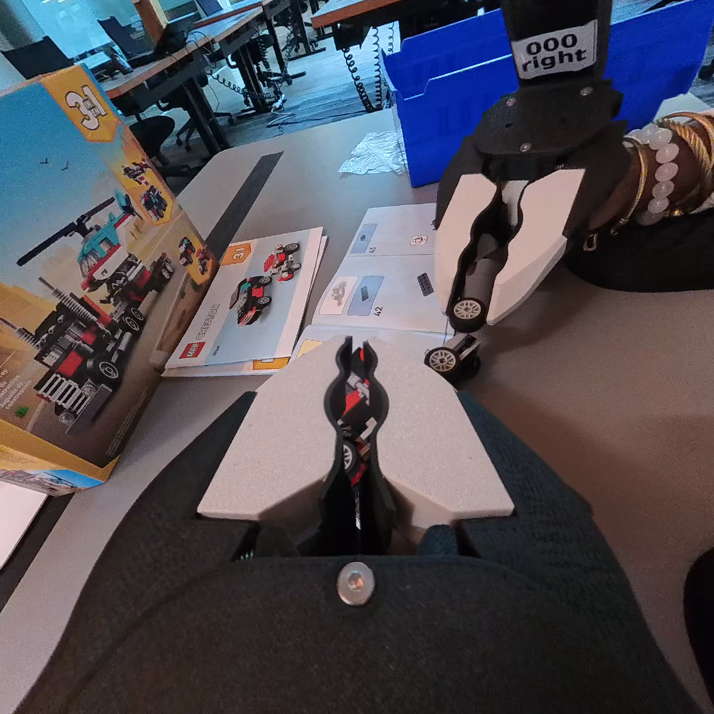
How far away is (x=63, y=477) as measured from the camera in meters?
0.222

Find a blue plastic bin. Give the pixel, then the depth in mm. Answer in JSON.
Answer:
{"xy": [452, 98], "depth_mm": 323}

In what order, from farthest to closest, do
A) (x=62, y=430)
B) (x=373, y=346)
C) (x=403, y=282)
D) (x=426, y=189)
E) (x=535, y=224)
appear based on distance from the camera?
(x=426, y=189), (x=403, y=282), (x=62, y=430), (x=535, y=224), (x=373, y=346)

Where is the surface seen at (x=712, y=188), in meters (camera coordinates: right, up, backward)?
(0.235, 0.111, -0.210)

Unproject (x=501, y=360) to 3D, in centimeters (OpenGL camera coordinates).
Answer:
(10.1, -0.3, -22.2)

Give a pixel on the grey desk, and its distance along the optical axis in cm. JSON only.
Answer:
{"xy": [596, 415], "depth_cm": 18.4}

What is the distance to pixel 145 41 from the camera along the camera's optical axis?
396.9 cm

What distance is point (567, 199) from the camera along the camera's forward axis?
6.68 inches

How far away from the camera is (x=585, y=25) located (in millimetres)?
158

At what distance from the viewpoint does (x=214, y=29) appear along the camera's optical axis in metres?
2.696

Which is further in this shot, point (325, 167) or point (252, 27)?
point (252, 27)

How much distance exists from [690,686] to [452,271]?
20.1cm

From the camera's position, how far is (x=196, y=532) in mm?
60

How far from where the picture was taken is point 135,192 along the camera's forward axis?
0.937ft

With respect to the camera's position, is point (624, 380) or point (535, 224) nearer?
point (535, 224)

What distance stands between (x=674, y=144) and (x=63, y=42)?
20.336 feet

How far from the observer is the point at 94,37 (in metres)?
4.156

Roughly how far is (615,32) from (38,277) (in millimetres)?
501

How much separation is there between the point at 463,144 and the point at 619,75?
246 millimetres
